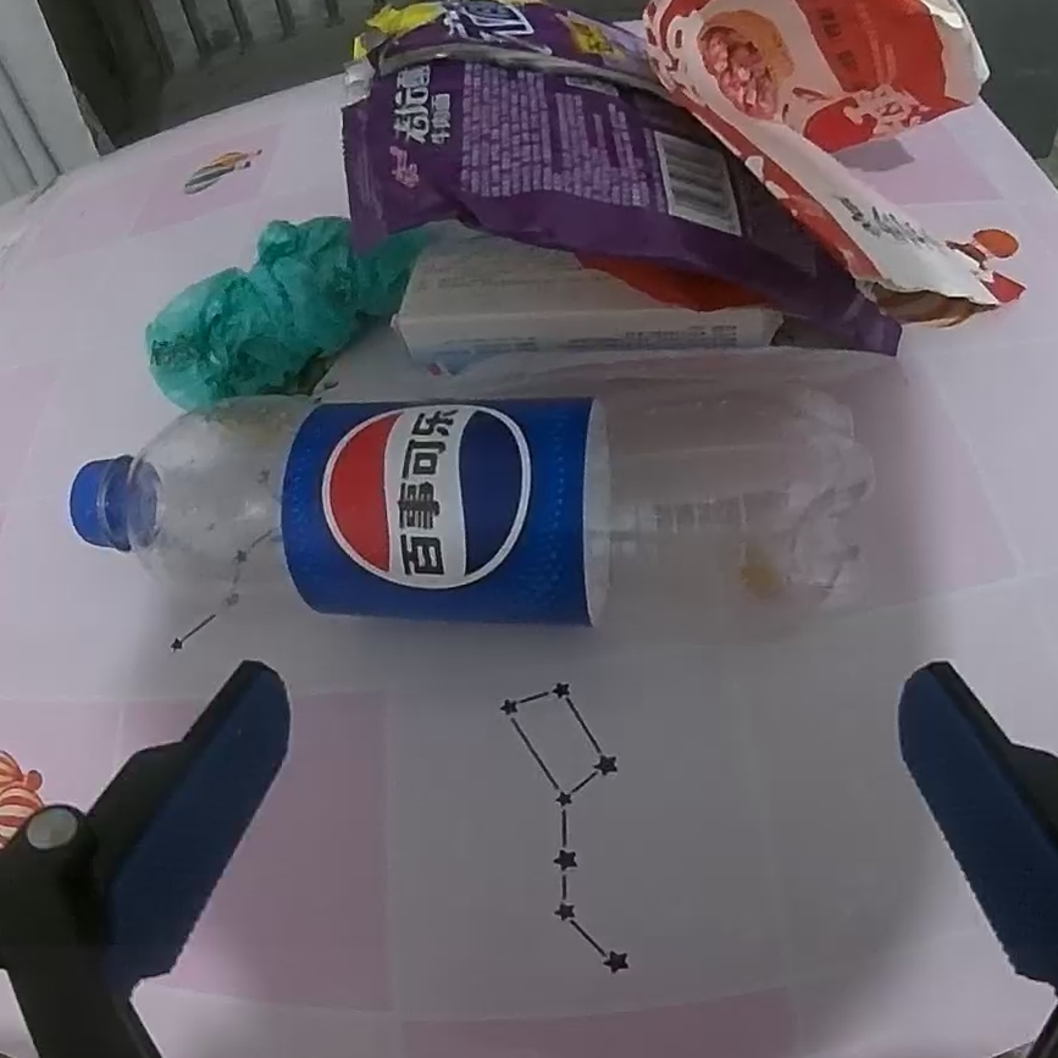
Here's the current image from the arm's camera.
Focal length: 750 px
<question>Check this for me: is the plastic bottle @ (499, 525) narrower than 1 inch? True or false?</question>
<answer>False.</answer>
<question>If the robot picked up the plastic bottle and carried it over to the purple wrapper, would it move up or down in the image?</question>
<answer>Up.</answer>
